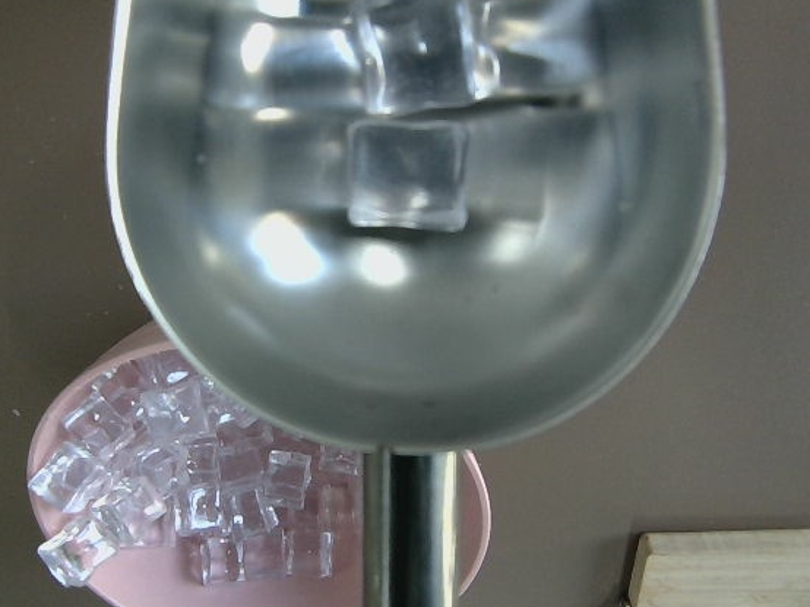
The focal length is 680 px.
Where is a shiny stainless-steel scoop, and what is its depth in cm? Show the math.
Location: (398, 342)
Edge pixels: (161, 324), (665, 324)
Size in pixels = 665 - 161 = 504 px
Physical size ≈ 8.5 cm
Depth = focal length · physical size / size in pixels = 680 · 8.5 / 504 = 11.5 cm
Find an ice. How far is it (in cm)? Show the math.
Location: (405, 164)
Edge pixels: (350, 175), (464, 177)
Size in pixels = √((464 - 350)² + (177 - 175)²) = 114 px
Physical size ≈ 2.1 cm
Depth = focal length · physical size / size in pixels = 680 · 2.1 / 114 = 12.5 cm
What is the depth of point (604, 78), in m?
0.12
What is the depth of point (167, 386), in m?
0.29
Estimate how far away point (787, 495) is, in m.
0.39
